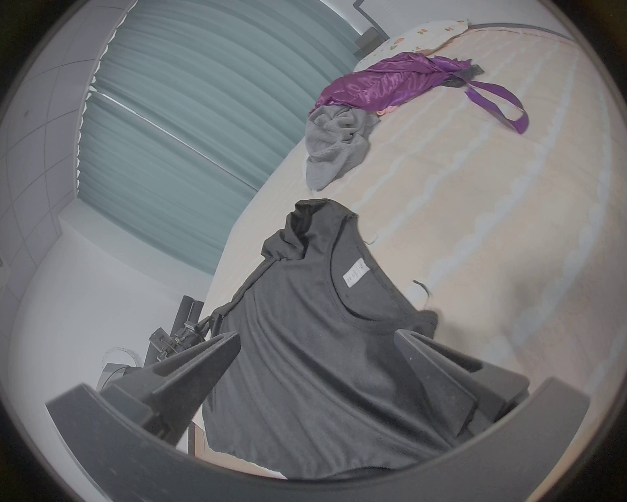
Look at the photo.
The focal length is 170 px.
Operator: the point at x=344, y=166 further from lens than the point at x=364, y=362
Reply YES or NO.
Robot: YES
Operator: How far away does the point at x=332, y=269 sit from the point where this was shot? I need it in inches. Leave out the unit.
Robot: 8.7
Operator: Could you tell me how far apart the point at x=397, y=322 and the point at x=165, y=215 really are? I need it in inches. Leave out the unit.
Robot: 96.6
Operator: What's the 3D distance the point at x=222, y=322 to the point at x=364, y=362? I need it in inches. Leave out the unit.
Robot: 19.6
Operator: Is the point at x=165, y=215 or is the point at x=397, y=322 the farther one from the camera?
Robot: point at x=165, y=215
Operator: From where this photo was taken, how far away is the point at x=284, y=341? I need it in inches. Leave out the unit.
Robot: 8.8
